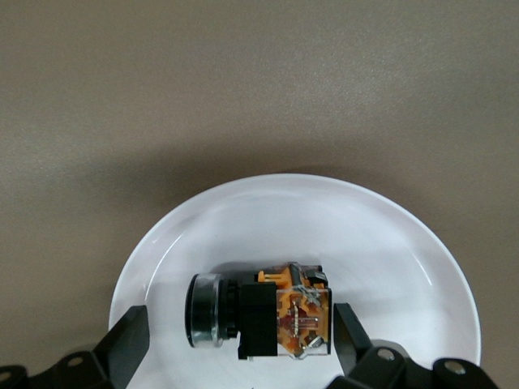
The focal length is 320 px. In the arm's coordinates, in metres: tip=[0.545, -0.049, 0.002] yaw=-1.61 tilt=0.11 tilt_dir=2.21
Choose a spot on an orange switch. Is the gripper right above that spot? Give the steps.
Orange switch: at (259, 320)
Spot straight below the gripper: (240, 309)
Gap right in the picture ≈ 0.012 m
Gap up in the picture ≈ 0.005 m (measured in the arm's xy plane; from this camera angle, the point appears below the landing spot)
Picture right, in the arm's axes = (cos(yaw), sin(yaw)) = (cos(-1.61), sin(-1.61)) = (-0.039, -0.999)
Picture up, in the arm's axes = (-sin(yaw), cos(yaw)) = (0.999, -0.039)
Move = gap right * picture right + gap up * picture up = 0.012 * (-0.039, -0.999) + 0.005 * (0.999, -0.039) = (0.005, -0.012) m
New position = tip + move = (0.545, -0.049) + (0.005, -0.012) = (0.550, -0.061) m
Distance to move = sqrt(0.005^2 + (-0.012)^2) = 0.013 m
Lined up (within 0.02 m)? 0.013 < 0.02, so yes
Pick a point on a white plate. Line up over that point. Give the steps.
White plate: at (324, 219)
Spot straight below the gripper: (240, 309)
Gap right in the picture ≈ 0.043 m
Gap up in the picture ≈ 0.048 m
Picture right, in the arm's axes = (cos(yaw), sin(yaw)) = (cos(-1.61), sin(-1.61)) = (-0.039, -0.999)
Picture up, in the arm's axes = (-sin(yaw), cos(yaw)) = (0.999, -0.039)
Move = gap right * picture right + gap up * picture up = 0.043 * (-0.039, -0.999) + 0.048 * (0.999, -0.039) = (0.046, -0.045) m
New position = tip + move = (0.545, -0.049) + (0.046, -0.045) = (0.591, -0.094) m
Distance to move = sqrt(0.046^2 + (-0.045)^2) = 0.064 m
Lined up already (within 0.02 m)? 0.064 >= 0.02, so no
